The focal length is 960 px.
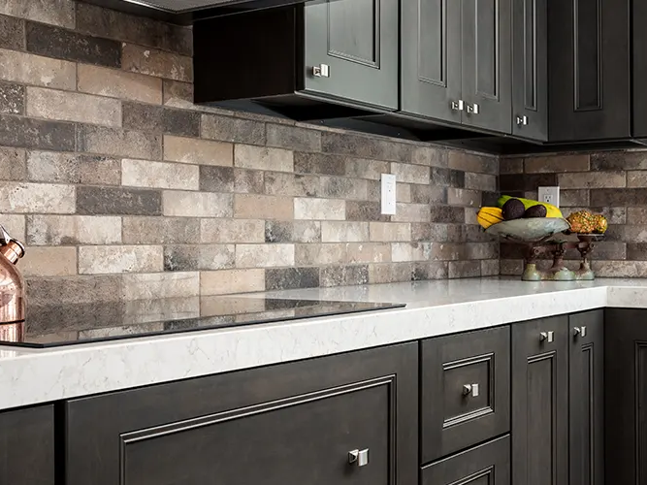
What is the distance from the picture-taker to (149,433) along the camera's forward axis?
4.20 ft

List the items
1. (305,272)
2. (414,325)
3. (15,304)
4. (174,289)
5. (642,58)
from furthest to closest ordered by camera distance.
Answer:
(642,58) > (305,272) > (174,289) > (414,325) > (15,304)

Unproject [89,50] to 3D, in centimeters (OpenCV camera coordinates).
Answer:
(-49, -40, 204)

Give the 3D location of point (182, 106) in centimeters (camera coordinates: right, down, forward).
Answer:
(-33, -32, 225)

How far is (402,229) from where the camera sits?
3087mm

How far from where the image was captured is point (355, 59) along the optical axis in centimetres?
224

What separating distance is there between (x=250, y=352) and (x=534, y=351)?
1.17 metres

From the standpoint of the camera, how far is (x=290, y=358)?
1.52 meters

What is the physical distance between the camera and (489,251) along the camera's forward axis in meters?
3.65

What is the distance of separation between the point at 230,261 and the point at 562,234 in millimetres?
1289

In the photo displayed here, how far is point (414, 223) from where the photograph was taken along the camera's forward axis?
124 inches

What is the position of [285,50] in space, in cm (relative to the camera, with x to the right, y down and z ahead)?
(-8, -42, 210)

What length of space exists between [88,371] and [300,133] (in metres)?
1.52

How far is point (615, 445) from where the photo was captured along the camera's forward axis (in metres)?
2.86

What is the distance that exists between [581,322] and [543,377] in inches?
11.4

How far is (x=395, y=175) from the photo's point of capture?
3049 millimetres

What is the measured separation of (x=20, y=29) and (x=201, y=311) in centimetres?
67

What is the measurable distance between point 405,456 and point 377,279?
1119mm

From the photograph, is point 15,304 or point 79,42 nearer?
point 15,304

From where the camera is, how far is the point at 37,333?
1331 mm

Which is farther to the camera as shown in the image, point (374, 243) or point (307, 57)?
point (374, 243)

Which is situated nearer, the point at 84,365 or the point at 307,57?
the point at 84,365

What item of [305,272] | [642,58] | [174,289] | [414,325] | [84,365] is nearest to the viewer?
[84,365]
